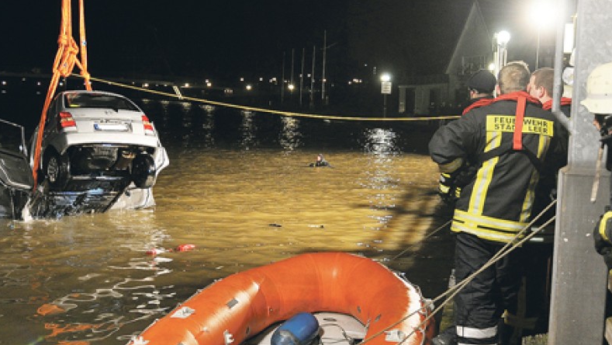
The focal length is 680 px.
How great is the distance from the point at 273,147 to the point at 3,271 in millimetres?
17229

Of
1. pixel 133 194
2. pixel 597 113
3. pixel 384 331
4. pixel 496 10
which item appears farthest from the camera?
pixel 496 10

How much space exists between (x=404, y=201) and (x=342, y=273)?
767cm

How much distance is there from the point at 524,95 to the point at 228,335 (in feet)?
8.93

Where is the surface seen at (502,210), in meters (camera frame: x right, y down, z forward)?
(1.37, 0.26, 4.74)

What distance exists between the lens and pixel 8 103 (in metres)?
68.5

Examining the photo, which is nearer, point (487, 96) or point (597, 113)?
point (597, 113)

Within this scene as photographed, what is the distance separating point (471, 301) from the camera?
469 centimetres

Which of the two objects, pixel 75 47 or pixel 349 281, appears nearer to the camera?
pixel 349 281

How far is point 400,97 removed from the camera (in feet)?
186

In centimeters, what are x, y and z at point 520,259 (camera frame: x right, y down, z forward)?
(153, 62, 487)

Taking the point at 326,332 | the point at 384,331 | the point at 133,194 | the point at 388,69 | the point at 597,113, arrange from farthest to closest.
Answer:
1. the point at 388,69
2. the point at 133,194
3. the point at 326,332
4. the point at 384,331
5. the point at 597,113

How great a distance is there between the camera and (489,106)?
4769mm

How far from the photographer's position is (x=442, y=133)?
15.4 feet

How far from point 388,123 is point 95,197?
3282 centimetres

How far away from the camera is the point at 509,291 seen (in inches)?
190

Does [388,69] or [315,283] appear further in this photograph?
[388,69]

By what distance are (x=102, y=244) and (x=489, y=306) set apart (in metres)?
6.48

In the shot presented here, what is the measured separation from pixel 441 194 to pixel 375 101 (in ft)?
222

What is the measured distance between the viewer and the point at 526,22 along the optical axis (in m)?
21.3

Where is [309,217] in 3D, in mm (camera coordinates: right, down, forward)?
(53, 769, 11641)

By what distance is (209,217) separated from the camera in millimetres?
11608

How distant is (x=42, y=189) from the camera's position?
11.1 meters
